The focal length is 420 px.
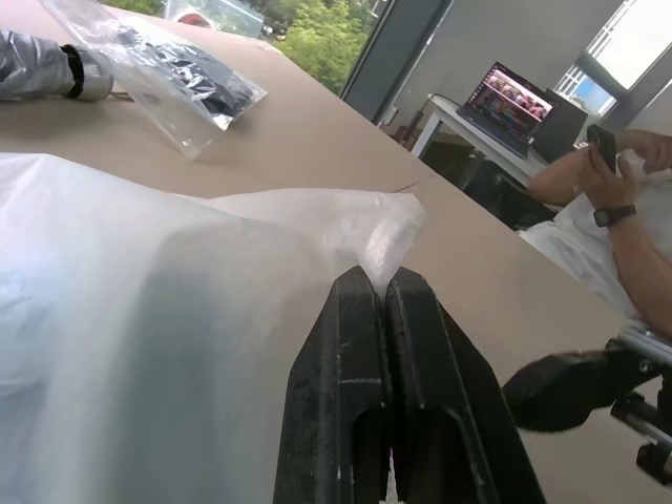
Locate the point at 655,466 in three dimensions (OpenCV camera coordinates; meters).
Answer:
(0.125, 0.084, 0.158)

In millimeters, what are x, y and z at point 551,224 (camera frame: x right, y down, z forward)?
(504, -66, 954)

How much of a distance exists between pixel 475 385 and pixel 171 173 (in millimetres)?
290

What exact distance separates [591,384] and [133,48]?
1.370 ft

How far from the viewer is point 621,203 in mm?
831

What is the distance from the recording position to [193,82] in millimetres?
378

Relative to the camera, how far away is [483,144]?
53.76 inches

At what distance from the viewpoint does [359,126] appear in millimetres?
614

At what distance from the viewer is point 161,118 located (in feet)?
1.10

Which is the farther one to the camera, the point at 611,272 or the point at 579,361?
the point at 611,272

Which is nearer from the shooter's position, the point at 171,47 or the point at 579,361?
the point at 579,361

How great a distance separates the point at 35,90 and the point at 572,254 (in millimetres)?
966

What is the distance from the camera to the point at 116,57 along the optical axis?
31.7cm

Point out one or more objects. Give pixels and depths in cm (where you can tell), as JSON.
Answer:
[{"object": "person", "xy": [618, 200], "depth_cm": 83.2}, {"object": "laptop", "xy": [513, 95]}]

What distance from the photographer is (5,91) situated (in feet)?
0.81

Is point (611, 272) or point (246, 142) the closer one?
point (246, 142)

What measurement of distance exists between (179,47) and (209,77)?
5.5cm

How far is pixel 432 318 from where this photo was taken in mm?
72
